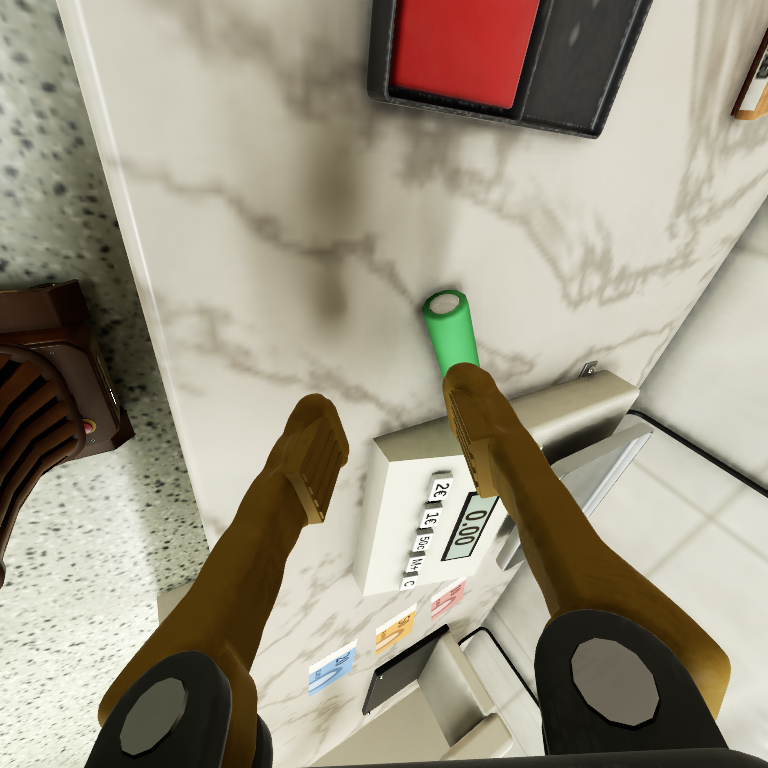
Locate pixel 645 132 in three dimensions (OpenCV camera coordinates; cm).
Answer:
(16.6, -16.0, 23.0)

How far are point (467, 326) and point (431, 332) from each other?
0.069 feet

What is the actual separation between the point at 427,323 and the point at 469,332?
0.03 metres

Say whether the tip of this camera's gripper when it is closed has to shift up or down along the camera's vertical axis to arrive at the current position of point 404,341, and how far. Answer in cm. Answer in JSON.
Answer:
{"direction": "up", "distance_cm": 3.8}

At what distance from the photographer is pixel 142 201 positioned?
0.13 metres

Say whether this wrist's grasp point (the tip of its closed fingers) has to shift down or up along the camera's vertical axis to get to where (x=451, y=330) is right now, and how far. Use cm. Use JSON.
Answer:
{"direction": "up", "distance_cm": 4.2}

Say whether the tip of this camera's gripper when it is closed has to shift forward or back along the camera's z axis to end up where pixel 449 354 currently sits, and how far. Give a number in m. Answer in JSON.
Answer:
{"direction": "forward", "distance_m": 0.087}

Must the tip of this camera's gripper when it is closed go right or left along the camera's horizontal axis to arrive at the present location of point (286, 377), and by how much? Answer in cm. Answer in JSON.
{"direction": "left", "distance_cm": 5.7}

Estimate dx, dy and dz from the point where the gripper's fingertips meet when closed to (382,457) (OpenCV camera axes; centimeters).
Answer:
(-0.5, 4.1, 12.5)

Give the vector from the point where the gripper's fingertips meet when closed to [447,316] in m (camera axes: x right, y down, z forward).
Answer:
(0.032, -0.049, 0.065)

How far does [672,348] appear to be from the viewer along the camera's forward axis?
0.48 m

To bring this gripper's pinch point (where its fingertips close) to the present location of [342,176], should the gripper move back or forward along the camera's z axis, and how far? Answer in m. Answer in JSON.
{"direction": "forward", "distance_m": 0.020}

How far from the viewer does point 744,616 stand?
46.9 cm

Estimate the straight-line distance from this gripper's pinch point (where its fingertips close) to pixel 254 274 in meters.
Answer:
0.09

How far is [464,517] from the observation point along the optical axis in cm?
31.8

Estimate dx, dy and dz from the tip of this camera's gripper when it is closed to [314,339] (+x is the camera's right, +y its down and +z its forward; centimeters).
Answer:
(-4.1, -3.5, 5.9)

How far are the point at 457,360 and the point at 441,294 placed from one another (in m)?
0.04

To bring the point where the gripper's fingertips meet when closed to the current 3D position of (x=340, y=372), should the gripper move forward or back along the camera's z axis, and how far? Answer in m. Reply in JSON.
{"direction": "forward", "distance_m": 0.081}

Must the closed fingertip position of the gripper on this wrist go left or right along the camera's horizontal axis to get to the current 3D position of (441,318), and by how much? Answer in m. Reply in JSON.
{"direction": "right", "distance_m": 0.028}

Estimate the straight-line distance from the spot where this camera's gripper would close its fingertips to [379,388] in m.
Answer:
0.11
